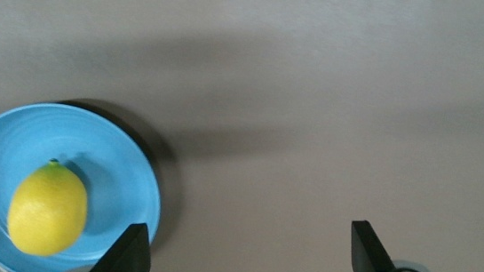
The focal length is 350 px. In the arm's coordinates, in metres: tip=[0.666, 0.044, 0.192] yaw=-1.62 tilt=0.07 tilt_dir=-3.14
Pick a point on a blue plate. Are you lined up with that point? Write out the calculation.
Blue plate: pixel (27, 135)
Where the gripper would land: (260, 123)
Offset right in the picture ~ -0.237 m
Offset up in the picture ~ -0.008 m
Picture right, in the arm's axes = (cos(yaw), sin(yaw)) = (cos(-1.62), sin(-1.62)) = (-0.049, -0.999)
Picture up, in the arm's axes = (-sin(yaw), cos(yaw)) = (0.999, -0.049)
Move = offset right * picture right + offset up * picture up = -0.237 * (-0.049, -0.999) + (-0.008) * (0.999, -0.049) = (0.004, 0.237) m
Target = tip + move = (0.666, 0.044) + (0.004, 0.237) = (0.670, 0.281) m
Distance to move = sqrt(0.004**2 + 0.237**2) = 0.237 m
Lined up (within 0.02 m)? 0.237 >= 0.02, so no
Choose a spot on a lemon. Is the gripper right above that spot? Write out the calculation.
Lemon: pixel (47, 208)
Where the gripper would land: (260, 123)
Offset right in the picture ~ -0.192 m
Offset up in the picture ~ -0.063 m
Picture right, in the arm's axes = (cos(yaw), sin(yaw)) = (cos(-1.62), sin(-1.62)) = (-0.049, -0.999)
Picture up, in the arm's axes = (-sin(yaw), cos(yaw)) = (0.999, -0.049)
Move = offset right * picture right + offset up * picture up = -0.192 * (-0.049, -0.999) + (-0.063) * (0.999, -0.049) = (-0.054, 0.195) m
Target = tip + move = (0.666, 0.044) + (-0.054, 0.195) = (0.612, 0.239) m
Distance to move = sqrt((-0.054)**2 + 0.195**2) = 0.202 m
Lined up (within 0.02 m)? 0.202 >= 0.02, so no
